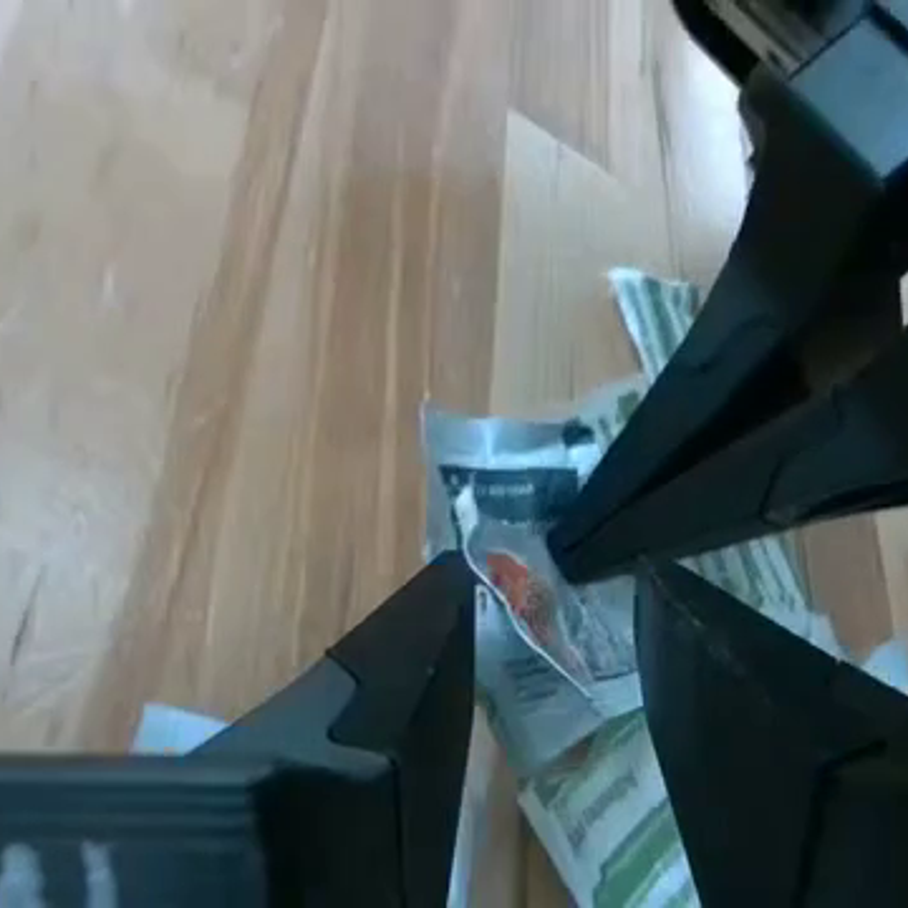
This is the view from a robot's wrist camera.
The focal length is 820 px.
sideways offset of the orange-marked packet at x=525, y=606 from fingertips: 0.5 centimeters to the left
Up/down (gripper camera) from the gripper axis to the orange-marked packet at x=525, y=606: down
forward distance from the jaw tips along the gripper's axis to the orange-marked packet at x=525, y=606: 1.7 centimeters
